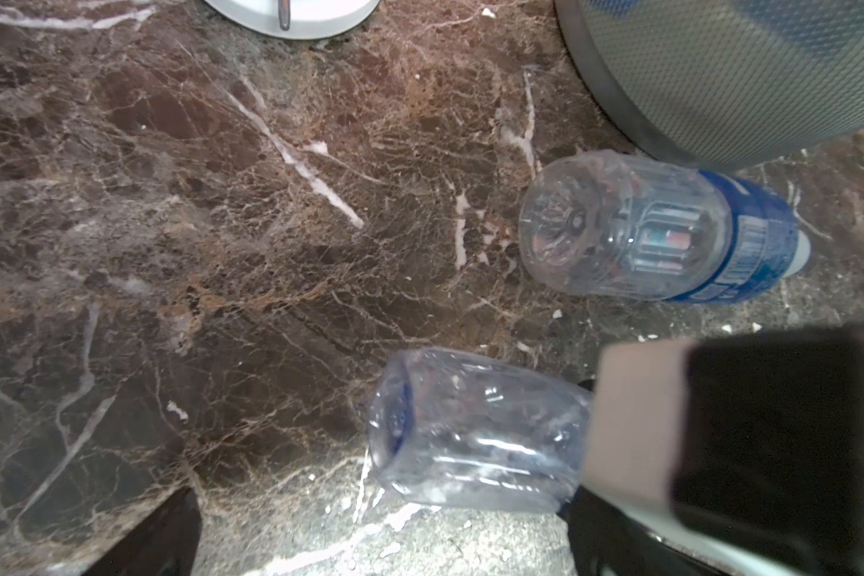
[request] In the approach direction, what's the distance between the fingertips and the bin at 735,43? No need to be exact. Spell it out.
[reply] One hundred fifty-one millimetres
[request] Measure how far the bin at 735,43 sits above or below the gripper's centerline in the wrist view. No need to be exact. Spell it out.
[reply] Up one hundred two millimetres
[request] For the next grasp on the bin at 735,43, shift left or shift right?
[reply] Right
